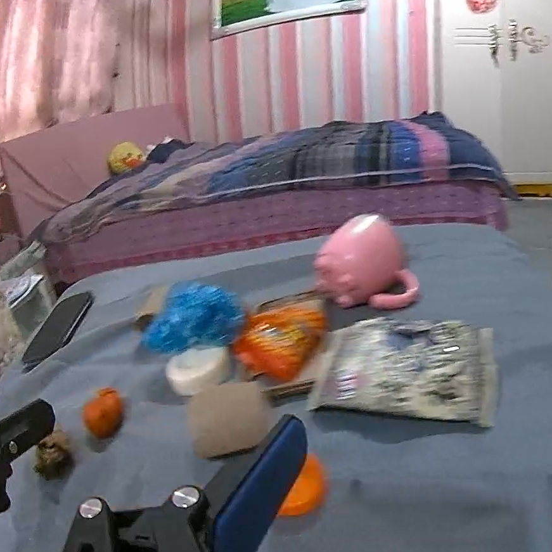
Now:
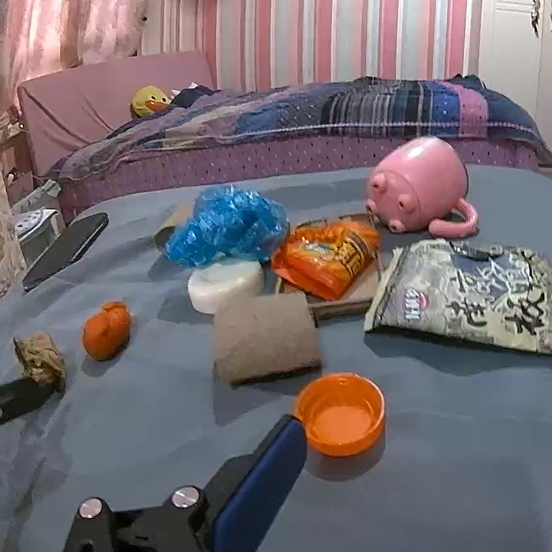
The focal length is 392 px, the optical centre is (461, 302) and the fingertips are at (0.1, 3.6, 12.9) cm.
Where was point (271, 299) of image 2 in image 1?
[232, 388]
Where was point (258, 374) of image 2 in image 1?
[227, 451]
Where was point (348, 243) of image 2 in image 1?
[298, 328]
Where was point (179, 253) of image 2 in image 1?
[156, 343]
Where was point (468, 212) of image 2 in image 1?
[407, 282]
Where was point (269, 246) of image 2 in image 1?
[232, 333]
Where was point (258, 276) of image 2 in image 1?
[225, 359]
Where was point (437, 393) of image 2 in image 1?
[370, 461]
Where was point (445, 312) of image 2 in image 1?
[372, 391]
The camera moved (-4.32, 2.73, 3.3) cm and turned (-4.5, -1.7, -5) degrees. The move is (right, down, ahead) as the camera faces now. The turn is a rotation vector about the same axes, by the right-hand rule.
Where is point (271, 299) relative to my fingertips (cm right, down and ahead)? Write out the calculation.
In image 1: (232, 388)
Lens distortion: too large to triangulate
Depth by eye ≈ 19.1 cm
Right of the camera ≈ -10.1 cm
Down from the camera ≈ -0.1 cm
Offset = (right, down, depth) - fingertips = (-10.1, -0.1, 19.1) - (0.1, 3.6, 12.9) = (-10.2, -3.7, 6.2) cm
Between the fingers? no
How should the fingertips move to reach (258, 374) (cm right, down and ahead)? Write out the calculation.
In image 1: (227, 451)
Lens distortion: too large to triangulate
Depth by eye ≈ 17.0 cm
Right of the camera ≈ -9.9 cm
Down from the camera ≈ 3.6 cm
Offset = (right, down, depth) - fingertips = (-9.9, 3.6, 17.0) - (0.1, 3.6, 12.9) = (-10.0, 0.0, 4.1) cm
Between the fingers? no
